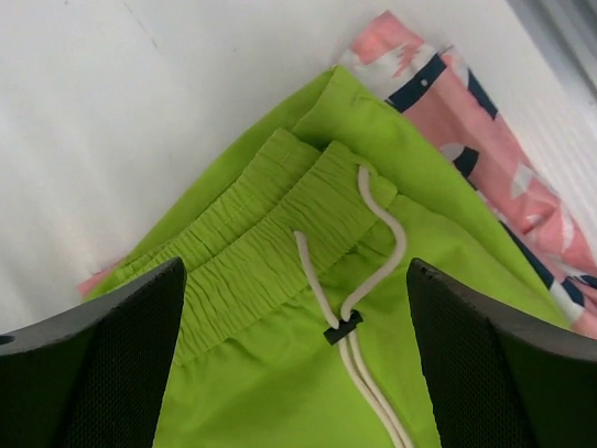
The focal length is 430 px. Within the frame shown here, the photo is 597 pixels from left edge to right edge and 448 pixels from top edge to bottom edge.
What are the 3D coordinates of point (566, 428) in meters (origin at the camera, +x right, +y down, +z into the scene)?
(0.041, 0.032, 0.067)

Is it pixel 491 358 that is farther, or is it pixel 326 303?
pixel 326 303

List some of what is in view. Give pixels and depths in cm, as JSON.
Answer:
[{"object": "pink shorts", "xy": [457, 105], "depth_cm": 24.1}]

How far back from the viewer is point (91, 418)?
0.294 feet

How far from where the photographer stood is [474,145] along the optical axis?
243mm

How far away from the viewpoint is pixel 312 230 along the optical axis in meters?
0.24

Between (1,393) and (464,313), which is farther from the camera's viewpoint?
(464,313)

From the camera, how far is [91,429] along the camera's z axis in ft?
0.29

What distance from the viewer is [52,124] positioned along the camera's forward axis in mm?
346

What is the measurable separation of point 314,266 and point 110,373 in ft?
0.52

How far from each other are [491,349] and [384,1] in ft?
0.90

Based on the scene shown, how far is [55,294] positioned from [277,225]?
0.23 metres

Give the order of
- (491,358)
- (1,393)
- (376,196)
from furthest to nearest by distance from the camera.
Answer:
(376,196) > (491,358) > (1,393)

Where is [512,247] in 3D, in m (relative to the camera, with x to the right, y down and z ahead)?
(0.105, 0.011, 0.210)

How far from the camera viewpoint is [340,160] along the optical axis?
8.87 inches

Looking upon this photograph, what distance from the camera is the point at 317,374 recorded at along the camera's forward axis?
278mm

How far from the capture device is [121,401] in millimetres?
103

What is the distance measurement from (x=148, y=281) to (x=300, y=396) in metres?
0.19
